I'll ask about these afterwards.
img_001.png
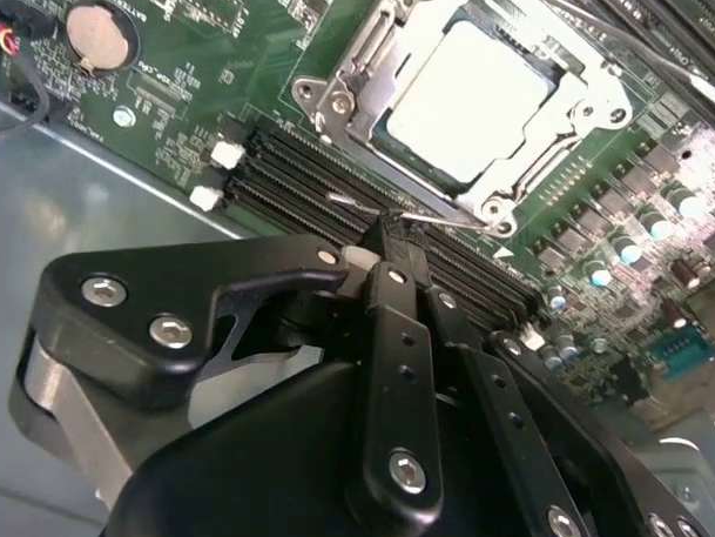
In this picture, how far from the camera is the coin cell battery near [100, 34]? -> About 15.1 centimetres from the camera.
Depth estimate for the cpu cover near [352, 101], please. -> I'd estimate 15.8 centimetres.
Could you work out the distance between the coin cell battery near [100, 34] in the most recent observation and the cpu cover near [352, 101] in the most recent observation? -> Approximately 8.5 centimetres.
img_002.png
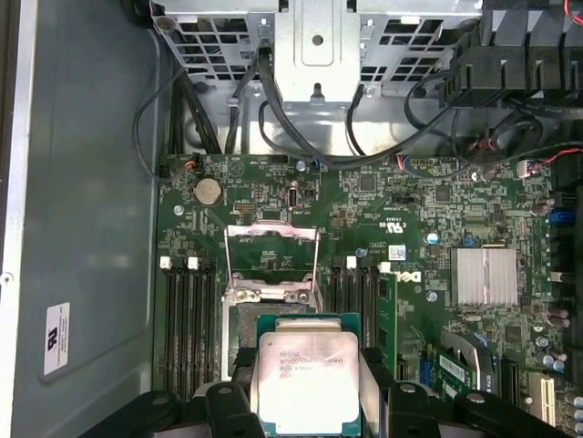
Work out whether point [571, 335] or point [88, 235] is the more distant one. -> Point [571, 335] is farther.
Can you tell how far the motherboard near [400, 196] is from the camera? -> Estimated at 27.1 centimetres.
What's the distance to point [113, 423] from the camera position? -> Approximately 9.3 centimetres.
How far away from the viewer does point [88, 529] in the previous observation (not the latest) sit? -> Somewhere near 22.8 centimetres.
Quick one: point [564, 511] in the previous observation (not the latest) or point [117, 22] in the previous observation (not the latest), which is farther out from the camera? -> Point [117, 22] in the previous observation (not the latest) is farther.
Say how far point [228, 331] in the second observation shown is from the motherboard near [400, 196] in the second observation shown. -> Looks like 16.4 centimetres.
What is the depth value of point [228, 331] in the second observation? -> It's 27.1 centimetres away.
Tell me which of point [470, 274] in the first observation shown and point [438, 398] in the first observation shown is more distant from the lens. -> That would be point [470, 274] in the first observation shown.
